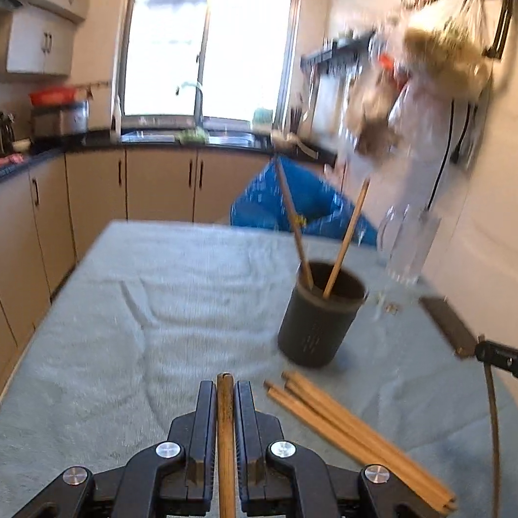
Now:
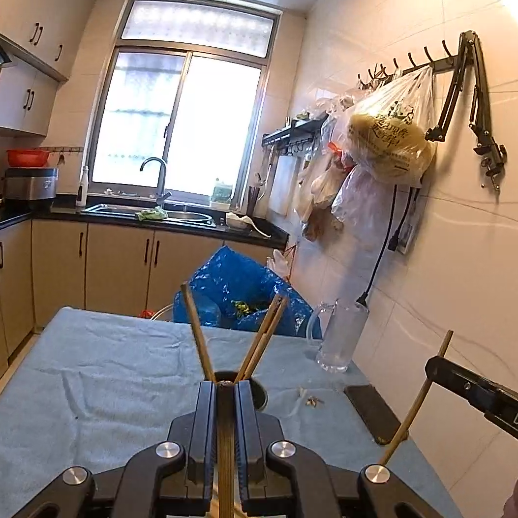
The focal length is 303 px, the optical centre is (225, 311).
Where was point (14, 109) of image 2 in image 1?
[32, 54]
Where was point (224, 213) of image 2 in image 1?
[266, 135]
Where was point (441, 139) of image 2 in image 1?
[498, 59]
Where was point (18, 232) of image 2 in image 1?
[52, 167]
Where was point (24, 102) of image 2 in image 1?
[42, 46]
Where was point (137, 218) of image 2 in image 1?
[177, 141]
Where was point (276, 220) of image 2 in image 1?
[321, 140]
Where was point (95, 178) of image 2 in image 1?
[126, 111]
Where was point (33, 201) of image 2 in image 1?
[64, 136]
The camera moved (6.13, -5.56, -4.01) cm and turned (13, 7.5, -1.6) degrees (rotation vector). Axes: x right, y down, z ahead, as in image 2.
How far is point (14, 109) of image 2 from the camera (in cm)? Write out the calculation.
In image 1: (32, 54)
Lens distortion: too large to triangulate
Estimated depth ~ 109.5 cm
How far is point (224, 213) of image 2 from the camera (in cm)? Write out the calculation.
In image 1: (266, 135)
Lens distortion: too large to triangulate
Estimated depth ~ 201.0 cm
